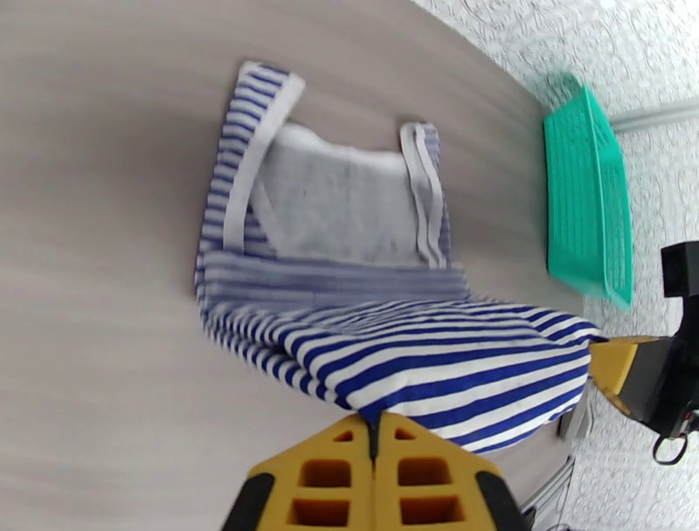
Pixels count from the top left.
(1) For this image, is the camera closer to the surface at (392, 464) or not, when compared with the surface at (605, 140)?
(A) No
(B) Yes
Solution: B
(2) For this image, is the camera closer to the surface at (162, 70) or not, when compared with the surface at (299, 154)?
(A) Yes
(B) No
Solution: A
(3) The surface at (162, 399) — depth?
(A) 9 cm
(B) 18 cm
Solution: B
(4) The surface at (144, 37) is how far from the camera?
(A) 18 cm
(B) 13 cm
Solution: A
